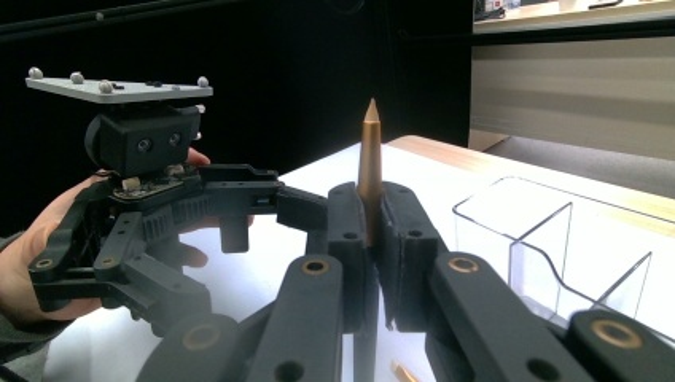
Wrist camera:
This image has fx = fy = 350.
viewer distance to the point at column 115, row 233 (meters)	0.16
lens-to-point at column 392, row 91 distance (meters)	1.50
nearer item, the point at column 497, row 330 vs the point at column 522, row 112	point at column 497, row 330
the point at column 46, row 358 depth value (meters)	0.31
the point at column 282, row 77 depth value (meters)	1.35
